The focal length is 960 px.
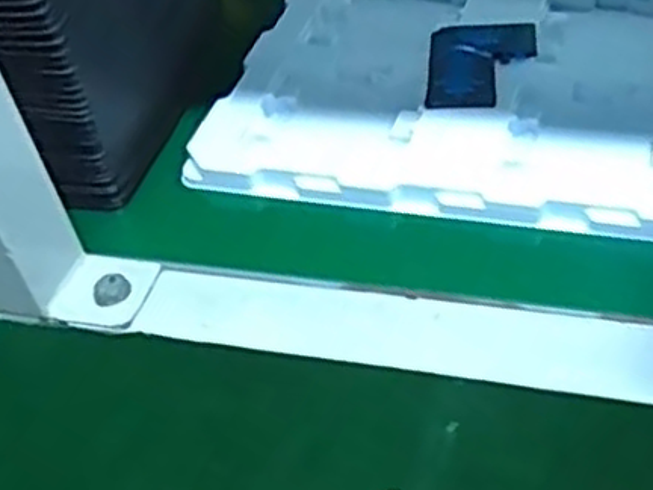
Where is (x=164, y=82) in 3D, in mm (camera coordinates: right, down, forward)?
(-86, -88, 535)

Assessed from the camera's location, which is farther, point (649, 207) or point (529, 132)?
point (529, 132)

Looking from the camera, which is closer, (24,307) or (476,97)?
(24,307)

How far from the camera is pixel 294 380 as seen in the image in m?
0.41

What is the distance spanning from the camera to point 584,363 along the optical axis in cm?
39.4

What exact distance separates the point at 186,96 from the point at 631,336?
0.951ft

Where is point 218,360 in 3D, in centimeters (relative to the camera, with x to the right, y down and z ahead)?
(-4.6, 5.0, 42.7)

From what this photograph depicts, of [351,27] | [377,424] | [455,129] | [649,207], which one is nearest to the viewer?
[377,424]

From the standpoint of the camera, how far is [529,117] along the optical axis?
1.671ft

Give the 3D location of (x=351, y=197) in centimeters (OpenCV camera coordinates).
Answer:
(1.3, -2.4, 48.8)

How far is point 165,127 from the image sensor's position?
1.760 feet

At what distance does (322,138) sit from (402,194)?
73 millimetres

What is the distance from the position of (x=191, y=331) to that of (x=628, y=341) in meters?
0.19

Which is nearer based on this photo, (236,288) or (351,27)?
(236,288)

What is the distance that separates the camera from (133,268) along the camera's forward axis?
1.566ft

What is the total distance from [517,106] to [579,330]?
0.15 metres

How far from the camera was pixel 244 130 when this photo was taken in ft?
1.75

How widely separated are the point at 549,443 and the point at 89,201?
262 mm

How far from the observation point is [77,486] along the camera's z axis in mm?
387

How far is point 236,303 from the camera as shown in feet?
1.48

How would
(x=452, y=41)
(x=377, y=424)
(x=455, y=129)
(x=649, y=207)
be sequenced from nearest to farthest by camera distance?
(x=377, y=424), (x=649, y=207), (x=455, y=129), (x=452, y=41)

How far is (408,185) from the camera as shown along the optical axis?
47.8 centimetres

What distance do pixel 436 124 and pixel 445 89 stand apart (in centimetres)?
2.4
